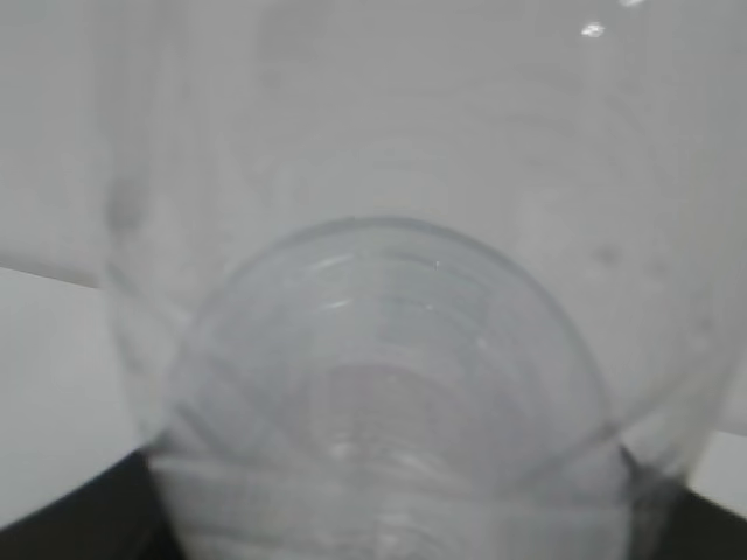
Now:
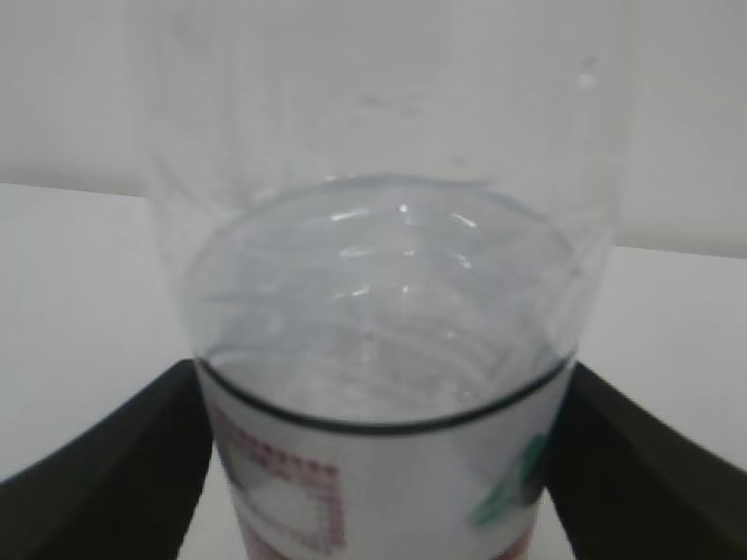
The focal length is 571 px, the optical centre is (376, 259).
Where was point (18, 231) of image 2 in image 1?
[87, 335]
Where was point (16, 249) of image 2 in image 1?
[88, 352]
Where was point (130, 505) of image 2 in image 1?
on the gripper
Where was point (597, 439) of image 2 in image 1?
on the gripper
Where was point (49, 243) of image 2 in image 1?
[113, 349]
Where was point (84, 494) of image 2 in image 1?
on the gripper
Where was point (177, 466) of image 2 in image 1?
on the gripper
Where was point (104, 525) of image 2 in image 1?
on the gripper
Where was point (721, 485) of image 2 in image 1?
on the gripper
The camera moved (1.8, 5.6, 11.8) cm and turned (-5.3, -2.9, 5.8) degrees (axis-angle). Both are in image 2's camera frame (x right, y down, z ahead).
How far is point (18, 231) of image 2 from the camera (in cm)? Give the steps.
In image 1: (87, 335)
Lens distortion: small
Without the rotation = (87, 335) rotated by (5.3, 2.9, -5.8) degrees = (131, 307)
Parallax in x = 131 - 18 = 113 px
Pixels from centre = 131 - 376 = -245 px
Depth = (focal length * move right - pixels from centre * move ahead) / parallax = (571 * 1.8 - (-245) * 11.8) / 113 = (1027.8 - (-2891)) / 113 = 3918.8 / 113 = 34.7 cm
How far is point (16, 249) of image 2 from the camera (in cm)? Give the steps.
In image 1: (88, 352)
Lens distortion: small
Without the rotation = (88, 352) rotated by (5.3, 2.9, -5.8) degrees = (134, 323)
Parallax in x = 134 - 16 = 118 px
Pixels from centre = 134 - 376 = -242 px
Depth = (focal length * move right - pixels from centre * move ahead) / parallax = (571 * 1.8 - (-242) * 11.8) / 118 = (1027.8 - (-2855.6)) / 118 = 3883.4 / 118 = 32.9 cm
